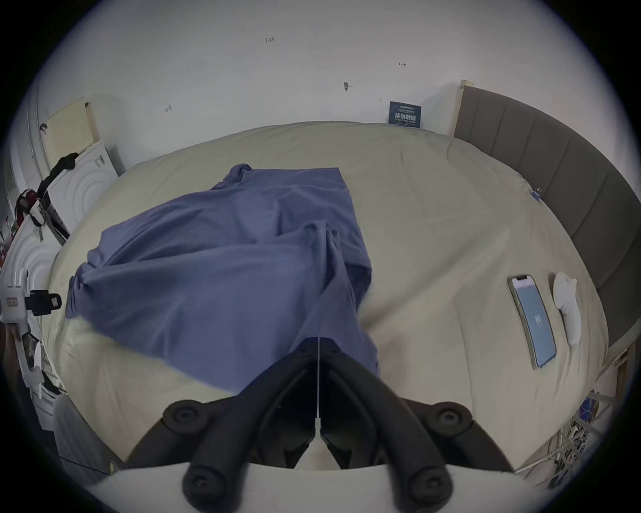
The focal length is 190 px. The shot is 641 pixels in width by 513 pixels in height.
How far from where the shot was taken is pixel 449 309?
0.562ft

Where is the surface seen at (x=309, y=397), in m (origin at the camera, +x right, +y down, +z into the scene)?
(-0.006, 0.071, 0.079)

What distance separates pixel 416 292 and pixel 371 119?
944 millimetres

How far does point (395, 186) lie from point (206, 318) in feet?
1.131

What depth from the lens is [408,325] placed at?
0.165m

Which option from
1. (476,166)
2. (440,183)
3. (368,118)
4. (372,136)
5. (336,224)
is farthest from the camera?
(368,118)

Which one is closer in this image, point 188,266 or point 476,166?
point 188,266

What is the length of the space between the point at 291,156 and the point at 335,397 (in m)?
0.470

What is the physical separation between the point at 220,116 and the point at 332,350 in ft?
3.706

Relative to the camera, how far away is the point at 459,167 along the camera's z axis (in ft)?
1.249

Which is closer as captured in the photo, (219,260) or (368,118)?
(219,260)

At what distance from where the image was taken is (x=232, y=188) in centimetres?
29.0

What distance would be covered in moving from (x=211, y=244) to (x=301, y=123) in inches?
29.63

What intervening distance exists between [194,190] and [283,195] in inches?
9.97

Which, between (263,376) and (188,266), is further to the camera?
(188,266)

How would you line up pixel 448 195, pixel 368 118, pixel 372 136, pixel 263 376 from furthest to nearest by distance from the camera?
pixel 368 118 > pixel 372 136 > pixel 448 195 > pixel 263 376

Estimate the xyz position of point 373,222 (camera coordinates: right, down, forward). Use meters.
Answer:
(0.073, -0.047, 0.253)

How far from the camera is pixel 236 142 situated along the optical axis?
1.885 feet

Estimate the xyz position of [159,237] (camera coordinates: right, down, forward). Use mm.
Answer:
(-267, -31, 239)

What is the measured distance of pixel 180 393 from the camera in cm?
11.9

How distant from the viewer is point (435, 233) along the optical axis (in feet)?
0.775

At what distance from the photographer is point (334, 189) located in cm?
27.4

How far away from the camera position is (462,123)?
1.944 feet
